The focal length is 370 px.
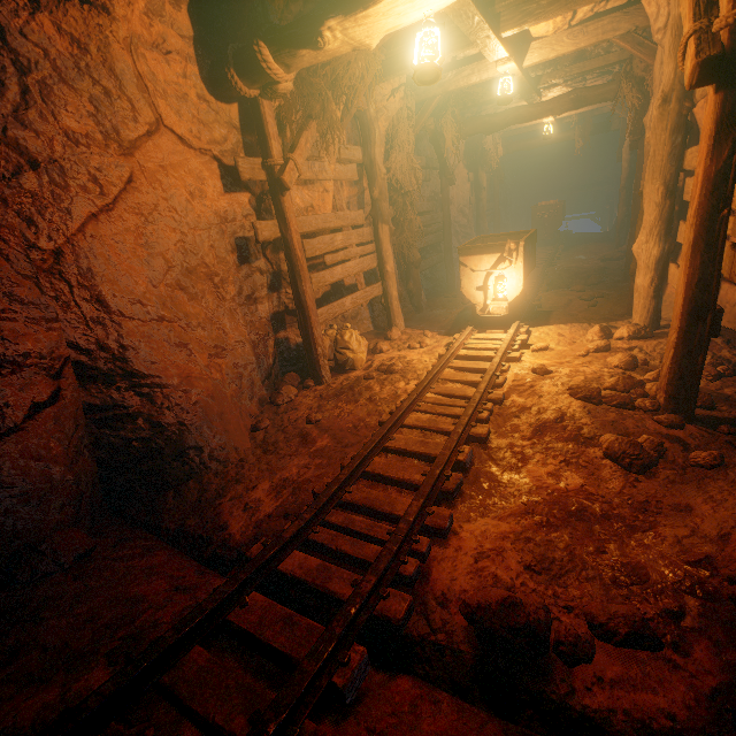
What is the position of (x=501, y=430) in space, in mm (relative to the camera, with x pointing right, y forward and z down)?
(1385, 3805, 648)

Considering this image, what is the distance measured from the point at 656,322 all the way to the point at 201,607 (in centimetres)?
633

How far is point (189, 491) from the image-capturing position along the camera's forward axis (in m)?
3.56

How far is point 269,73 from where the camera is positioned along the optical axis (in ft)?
12.1

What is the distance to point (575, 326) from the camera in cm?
617

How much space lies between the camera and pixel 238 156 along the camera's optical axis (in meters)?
4.21

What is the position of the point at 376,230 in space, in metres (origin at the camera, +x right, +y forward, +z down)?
(0.16, 6.80, -2.54)

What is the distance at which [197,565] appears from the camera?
2885 millimetres

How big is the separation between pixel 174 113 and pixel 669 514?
5558mm

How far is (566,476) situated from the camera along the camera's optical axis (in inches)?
119

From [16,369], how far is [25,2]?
2.71 m

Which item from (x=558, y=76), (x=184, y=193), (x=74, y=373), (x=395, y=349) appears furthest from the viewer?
(x=558, y=76)

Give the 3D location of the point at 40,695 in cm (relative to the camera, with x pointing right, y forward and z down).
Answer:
(-153, 172, 153)

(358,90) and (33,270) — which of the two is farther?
(358,90)

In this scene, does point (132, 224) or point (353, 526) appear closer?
point (353, 526)

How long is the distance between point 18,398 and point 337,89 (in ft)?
15.7

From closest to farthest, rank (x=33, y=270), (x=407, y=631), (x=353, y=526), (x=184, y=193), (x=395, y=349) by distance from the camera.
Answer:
(x=407, y=631) < (x=353, y=526) < (x=33, y=270) < (x=184, y=193) < (x=395, y=349)

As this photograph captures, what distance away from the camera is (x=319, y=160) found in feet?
18.1

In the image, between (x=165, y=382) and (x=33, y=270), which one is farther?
(x=165, y=382)

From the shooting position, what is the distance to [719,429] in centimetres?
318

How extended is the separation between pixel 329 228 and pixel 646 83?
234 inches

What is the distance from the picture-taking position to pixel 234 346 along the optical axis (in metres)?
4.80

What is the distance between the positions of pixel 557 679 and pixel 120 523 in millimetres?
3574
